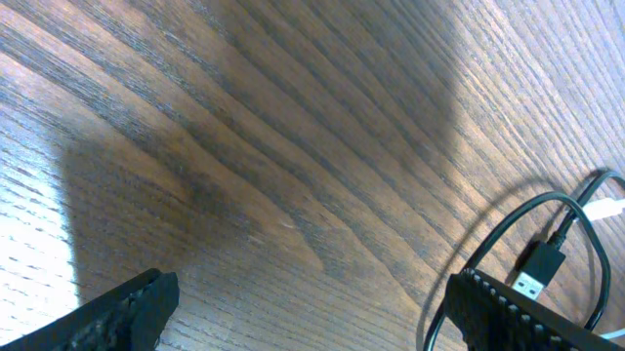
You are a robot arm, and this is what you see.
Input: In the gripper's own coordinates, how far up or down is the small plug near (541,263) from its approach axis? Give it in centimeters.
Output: Shift 4.9 cm down.
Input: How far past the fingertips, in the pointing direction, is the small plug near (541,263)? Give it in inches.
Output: Approximately 2.6 in.
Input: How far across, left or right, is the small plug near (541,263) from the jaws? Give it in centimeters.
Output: Looks like 12.7 cm to the right.
